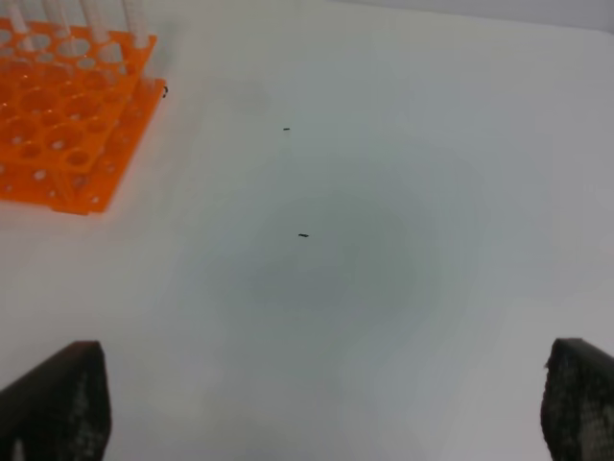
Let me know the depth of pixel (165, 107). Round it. Looking through the camera, pixel (165, 107) is about 56 cm away.
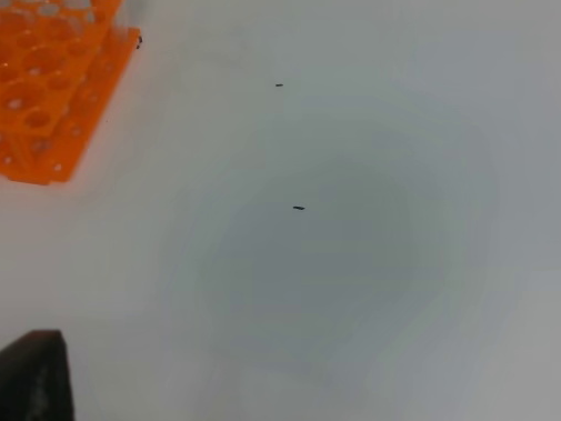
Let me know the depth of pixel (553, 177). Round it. Looking through the camera, pixel (553, 177) is about 49 cm away.
